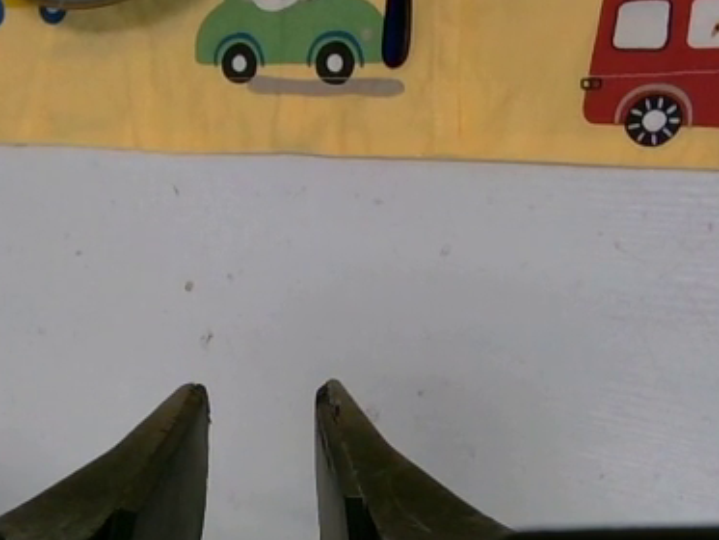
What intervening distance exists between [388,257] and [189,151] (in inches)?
4.22

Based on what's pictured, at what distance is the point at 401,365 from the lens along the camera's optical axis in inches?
13.18

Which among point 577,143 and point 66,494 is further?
point 577,143

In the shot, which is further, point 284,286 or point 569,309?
point 284,286

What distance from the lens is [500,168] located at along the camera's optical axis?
0.998 ft

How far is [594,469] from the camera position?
1.025ft

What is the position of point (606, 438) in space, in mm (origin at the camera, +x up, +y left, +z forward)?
(-67, -97, 308)

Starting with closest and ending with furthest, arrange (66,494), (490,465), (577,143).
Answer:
(66,494) < (577,143) < (490,465)

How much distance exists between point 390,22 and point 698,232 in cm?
14.0

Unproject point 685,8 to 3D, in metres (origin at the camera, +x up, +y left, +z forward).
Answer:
(0.088, -0.110, 0.271)

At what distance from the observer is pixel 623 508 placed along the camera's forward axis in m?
0.311

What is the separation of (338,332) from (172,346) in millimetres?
93

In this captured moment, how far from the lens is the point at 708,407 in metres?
0.293

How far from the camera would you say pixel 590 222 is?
0.970 feet

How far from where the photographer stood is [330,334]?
13.58 inches

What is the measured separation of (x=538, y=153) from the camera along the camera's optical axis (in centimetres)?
29.7

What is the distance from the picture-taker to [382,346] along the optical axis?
0.337 m

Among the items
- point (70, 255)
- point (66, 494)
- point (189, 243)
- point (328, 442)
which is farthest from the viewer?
point (70, 255)

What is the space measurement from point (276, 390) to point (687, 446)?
6.92 inches

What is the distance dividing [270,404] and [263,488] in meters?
0.046

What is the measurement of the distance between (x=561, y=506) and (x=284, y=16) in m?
0.235

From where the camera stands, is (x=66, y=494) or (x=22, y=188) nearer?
(x=66, y=494)

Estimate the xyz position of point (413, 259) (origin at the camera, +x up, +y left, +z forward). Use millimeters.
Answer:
(4, -22, 324)
